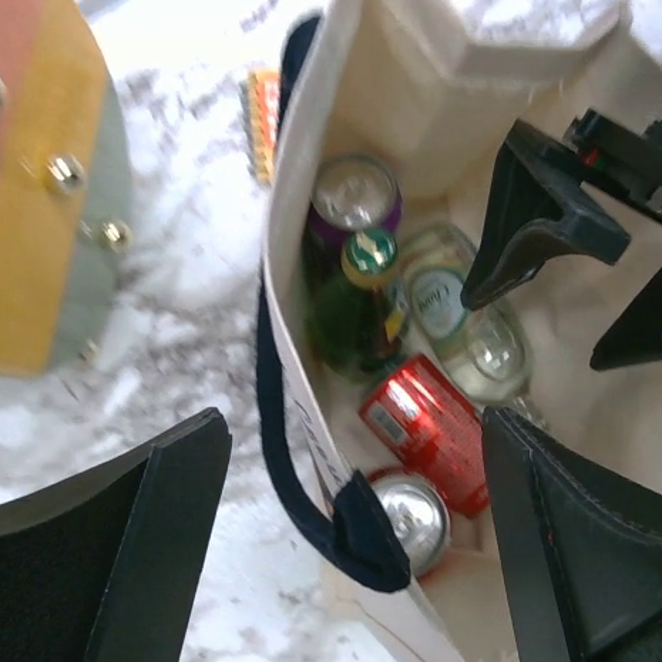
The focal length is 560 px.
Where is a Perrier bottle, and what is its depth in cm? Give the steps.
Location: (358, 316)
Endpoints: (312, 304), (405, 304)
Span in the image = 405 - 312 = 93 px
Real span ≈ 5.6 cm
Depth = focal length × real span / span in the image = 560 × 5.6 / 93 = 33.7 cm
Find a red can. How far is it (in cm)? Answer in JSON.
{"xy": [414, 412], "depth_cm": 37.5}
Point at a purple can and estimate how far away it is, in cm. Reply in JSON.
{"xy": [355, 191], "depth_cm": 35.0}
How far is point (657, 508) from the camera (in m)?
0.08
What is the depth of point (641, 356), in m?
0.26
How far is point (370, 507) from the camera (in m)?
0.17
